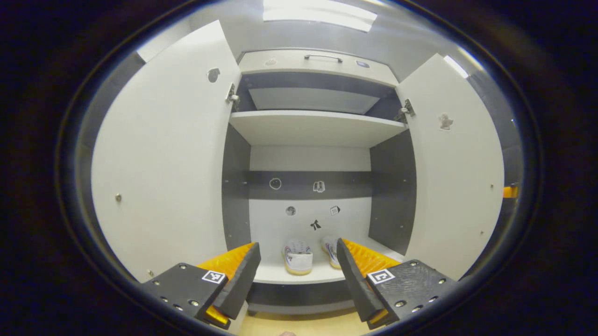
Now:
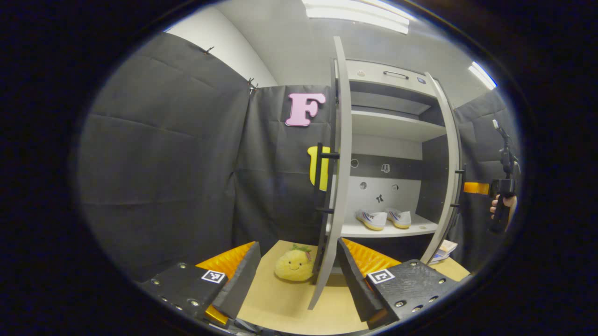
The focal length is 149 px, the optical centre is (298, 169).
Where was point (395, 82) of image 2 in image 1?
[321, 67]
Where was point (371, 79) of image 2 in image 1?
[285, 66]
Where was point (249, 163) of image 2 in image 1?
hidden
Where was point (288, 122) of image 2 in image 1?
hidden
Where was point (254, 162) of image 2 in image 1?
hidden
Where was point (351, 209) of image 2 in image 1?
[276, 241]
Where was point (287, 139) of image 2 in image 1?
hidden
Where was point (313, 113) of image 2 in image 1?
hidden
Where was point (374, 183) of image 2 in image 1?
[305, 207]
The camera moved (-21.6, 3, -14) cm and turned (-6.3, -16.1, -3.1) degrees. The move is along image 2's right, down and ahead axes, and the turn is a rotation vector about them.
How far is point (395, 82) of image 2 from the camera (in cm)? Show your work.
Same point in image 1: (321, 67)
Lens distortion: too large to triangulate
Depth by eye ≈ 40.6 cm
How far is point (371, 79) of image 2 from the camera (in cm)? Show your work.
Same point in image 1: (285, 66)
Lens distortion: too large to triangulate
Depth by eye ≈ 43.1 cm
